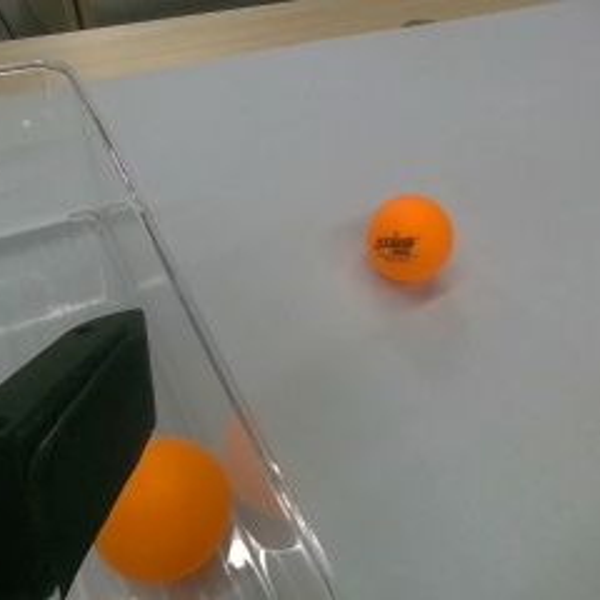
the orange ball at pixel (408, 228) aperture needed:
1.5 inches.
the orange ball at pixel (408, 228) distance from lens:
9.2 inches.
